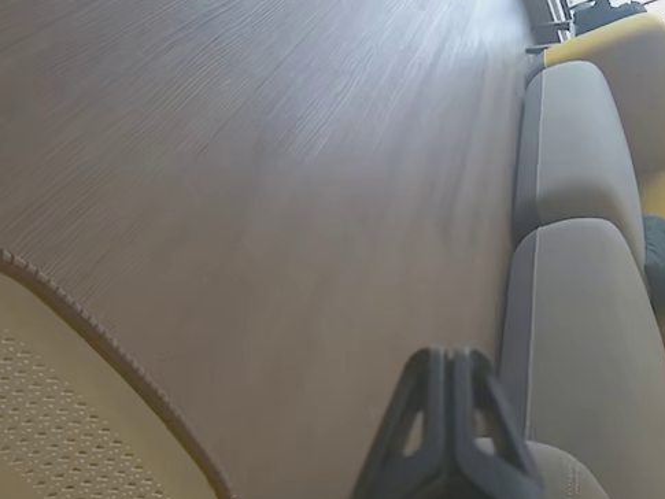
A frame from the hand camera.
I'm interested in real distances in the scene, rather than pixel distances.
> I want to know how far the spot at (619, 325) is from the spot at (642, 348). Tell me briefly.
Around 0.3 feet.
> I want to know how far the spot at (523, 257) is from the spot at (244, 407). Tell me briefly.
Around 3.6 feet.
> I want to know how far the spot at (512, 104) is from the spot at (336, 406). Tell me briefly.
Around 5.7 feet.
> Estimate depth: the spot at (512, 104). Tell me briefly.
Close to 7.8 feet.
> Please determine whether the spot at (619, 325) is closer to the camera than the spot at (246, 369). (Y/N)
N.
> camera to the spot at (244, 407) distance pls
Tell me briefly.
2.6 feet from the camera.
